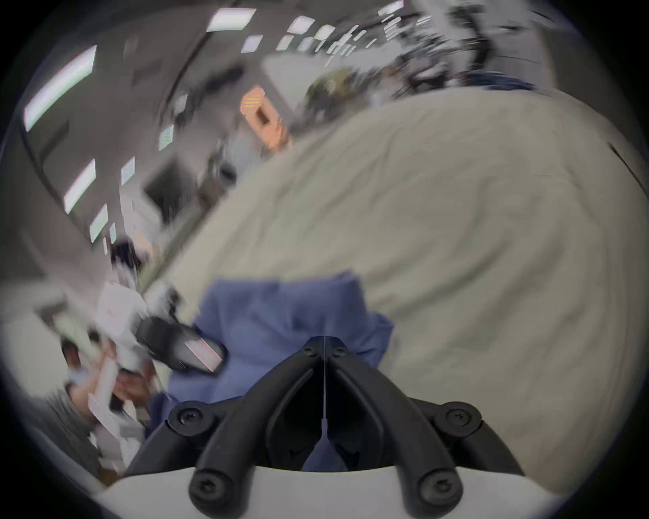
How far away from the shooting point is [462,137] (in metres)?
0.22

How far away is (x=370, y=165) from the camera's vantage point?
0.31m

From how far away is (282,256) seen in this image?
27.5 cm

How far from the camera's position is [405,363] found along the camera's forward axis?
0.11 metres

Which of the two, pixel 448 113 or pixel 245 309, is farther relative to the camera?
pixel 448 113

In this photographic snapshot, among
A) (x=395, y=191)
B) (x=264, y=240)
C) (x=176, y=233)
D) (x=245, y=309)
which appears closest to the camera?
(x=245, y=309)

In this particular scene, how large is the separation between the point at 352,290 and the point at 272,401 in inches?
3.32

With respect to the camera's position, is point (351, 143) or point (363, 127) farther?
point (363, 127)

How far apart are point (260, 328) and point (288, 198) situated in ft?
1.07

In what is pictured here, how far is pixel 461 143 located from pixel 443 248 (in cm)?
22.0

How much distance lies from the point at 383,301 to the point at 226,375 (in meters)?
0.16

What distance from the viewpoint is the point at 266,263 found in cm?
28.9

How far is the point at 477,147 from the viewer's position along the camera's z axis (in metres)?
0.19

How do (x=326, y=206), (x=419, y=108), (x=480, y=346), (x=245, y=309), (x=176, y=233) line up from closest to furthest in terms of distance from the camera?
(x=480, y=346), (x=245, y=309), (x=326, y=206), (x=419, y=108), (x=176, y=233)

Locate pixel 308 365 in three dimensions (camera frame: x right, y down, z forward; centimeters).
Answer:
(-0.7, 4.7, 7.7)

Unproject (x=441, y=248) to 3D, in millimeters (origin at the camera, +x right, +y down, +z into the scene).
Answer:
(102, -10, 147)

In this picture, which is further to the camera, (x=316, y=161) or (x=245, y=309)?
(x=316, y=161)

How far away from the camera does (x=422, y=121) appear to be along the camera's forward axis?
1.110 ft

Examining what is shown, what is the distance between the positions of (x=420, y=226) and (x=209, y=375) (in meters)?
0.26

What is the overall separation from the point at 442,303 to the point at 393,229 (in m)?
0.10

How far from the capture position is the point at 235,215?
2.061ft

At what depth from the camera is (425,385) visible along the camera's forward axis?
96 millimetres

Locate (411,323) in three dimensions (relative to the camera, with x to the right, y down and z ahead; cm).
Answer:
(6.3, 4.6, 12.6)
